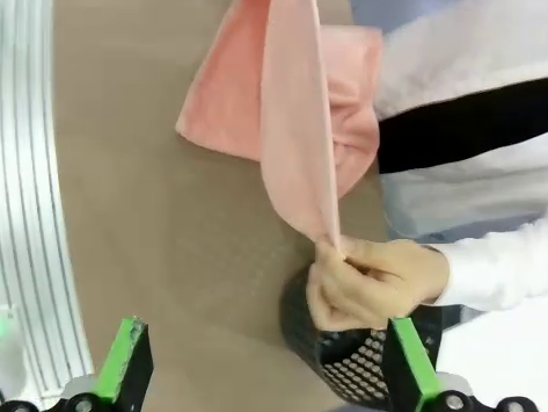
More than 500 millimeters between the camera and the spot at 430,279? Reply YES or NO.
NO
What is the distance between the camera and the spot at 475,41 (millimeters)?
610
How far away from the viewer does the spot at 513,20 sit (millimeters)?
538
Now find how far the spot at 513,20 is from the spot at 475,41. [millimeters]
83
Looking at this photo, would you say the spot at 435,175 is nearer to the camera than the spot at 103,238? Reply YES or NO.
NO
